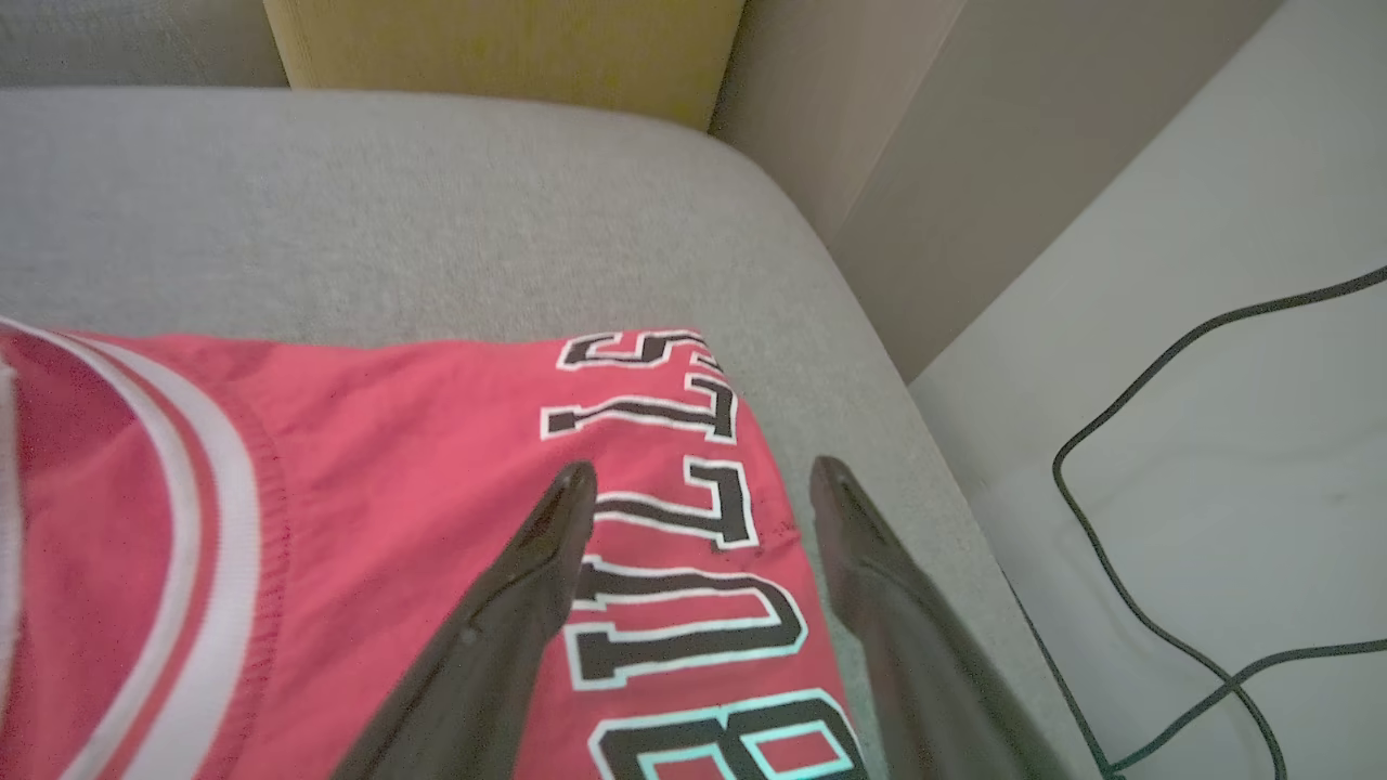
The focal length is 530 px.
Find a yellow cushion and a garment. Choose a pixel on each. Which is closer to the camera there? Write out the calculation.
Yellow cushion: pixel (629, 55), depth: about 35.3 cm
Garment: pixel (267, 494), depth: about 13.1 cm
Comparison: 13.1 < 35.3
Answer: garment
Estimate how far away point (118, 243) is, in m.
0.17
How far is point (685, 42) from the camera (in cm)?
36.3
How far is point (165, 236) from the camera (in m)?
0.18
